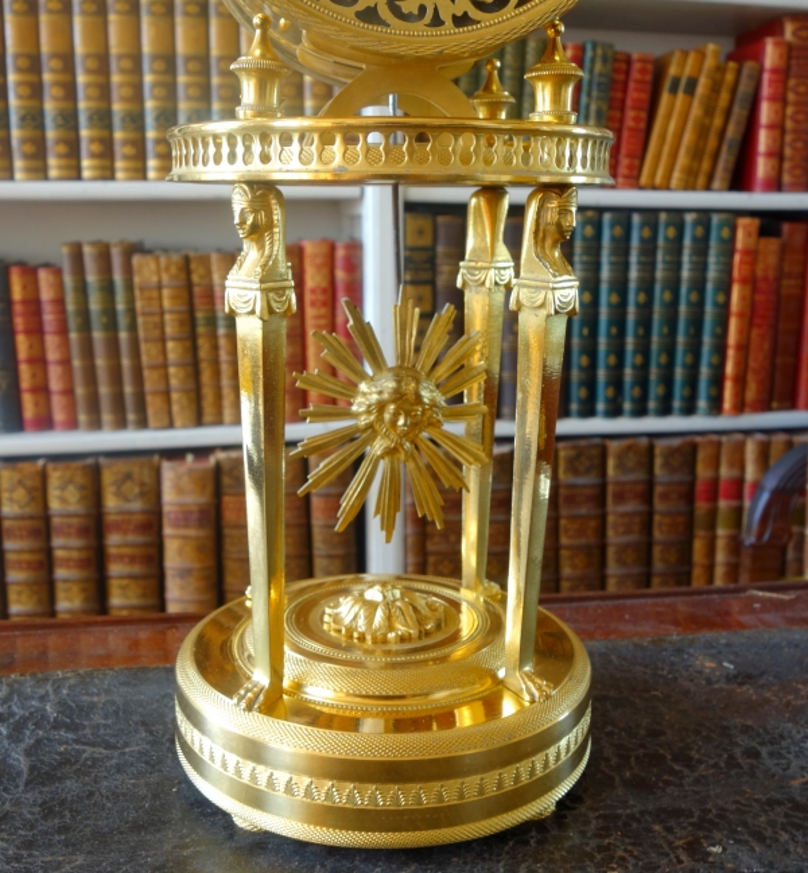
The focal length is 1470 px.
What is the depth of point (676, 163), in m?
1.35
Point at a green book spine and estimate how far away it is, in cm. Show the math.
Pixel: (612, 310)
Opposite edges: (606, 415), (617, 210)
Size in the image = √((617 − 606)² + (415 − 210)²) = 205 px
Physical size ≈ 18.8 cm
Distance from the camera = focal length × physical size / size in the image = 1470 × 18.8 / 205 = 134.8 cm
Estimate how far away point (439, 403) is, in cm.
85.5
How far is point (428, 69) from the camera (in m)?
0.80
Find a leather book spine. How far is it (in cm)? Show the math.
Pixel: (585, 314)
Opposite edges: (582, 416), (587, 209)
Size in the image = √((587 − 582)² + (416 − 209)²) = 207 px
Physical size ≈ 19.1 cm
Distance from the camera = focal length × physical size / size in the image = 1470 × 19.1 / 207 = 135.6 cm
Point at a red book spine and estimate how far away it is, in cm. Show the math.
Pixel: (739, 314)
Opposite edges: (730, 414), (748, 218)
Size in the image = √((748 − 730)² + (414 − 218)²) = 197 px
Physical size ≈ 18.3 cm
Distance from the camera = focal length × physical size / size in the image = 1470 × 18.3 / 197 = 136.6 cm
